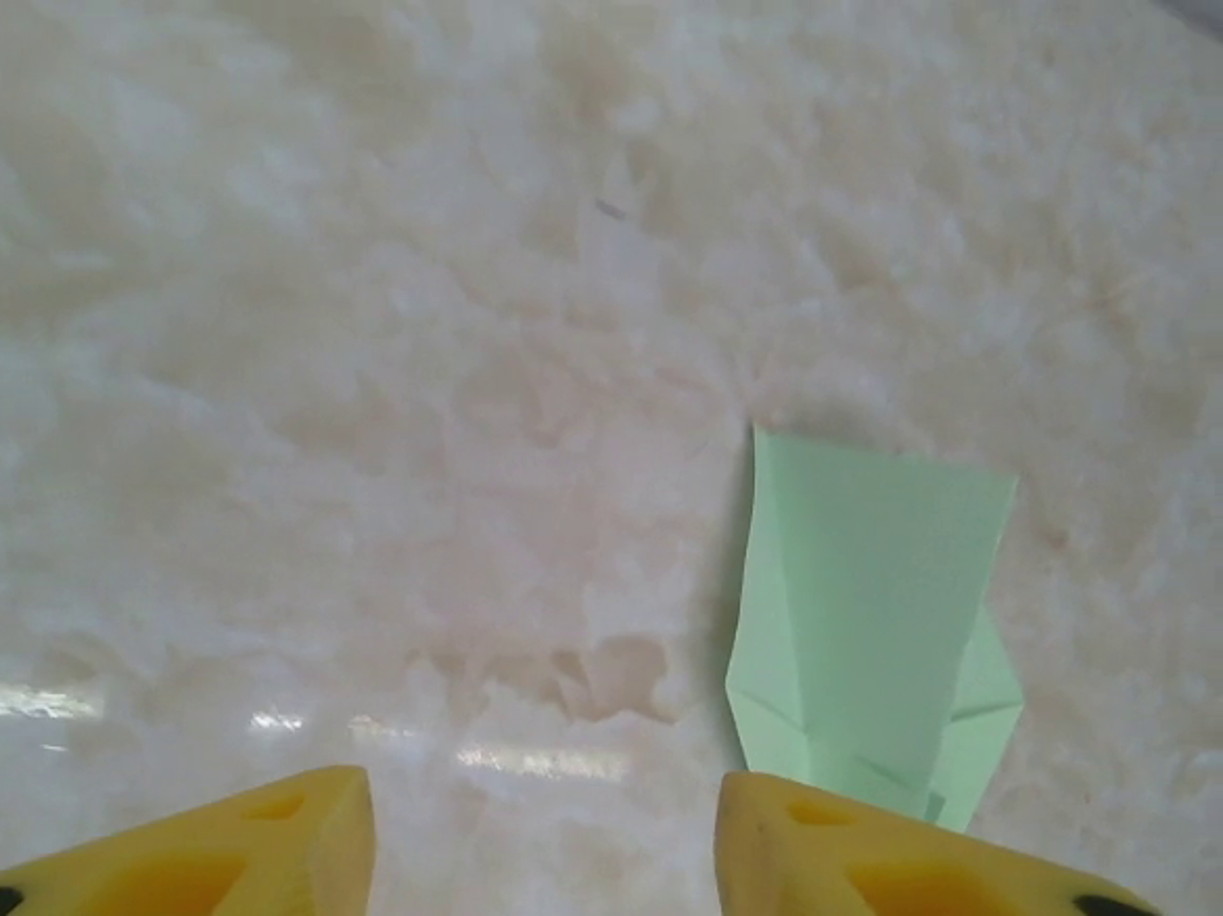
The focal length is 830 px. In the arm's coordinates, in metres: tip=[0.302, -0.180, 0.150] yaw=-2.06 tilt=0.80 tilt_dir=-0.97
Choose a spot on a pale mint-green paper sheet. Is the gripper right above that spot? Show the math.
Pale mint-green paper sheet: at (872, 689)
Spot straight below the gripper: (316, 748)
Offset right in the picture ≈ 0.189 m
Offset up in the picture ≈ 0.018 m
Picture right, in the arm's axes = (cos(yaw), sin(yaw)) = (cos(-2.06), sin(-2.06)) = (-0.470, -0.883)
Picture up, in the arm's axes = (-sin(yaw), cos(yaw)) = (0.883, -0.470)
Move = offset right × picture right + offset up × picture up = 0.189 × (-0.470, -0.883) + 0.018 × (0.883, -0.470) = (-0.073, -0.175) m
Goal = tip + move = (0.302, -0.180) + (-0.073, -0.175) = (0.229, -0.355) m
Length of the move = √((-0.073)² + (-0.175)²) = 0.190 m
Lined up (within 0.02 m)? 0.190 ≥ 0.02, so no
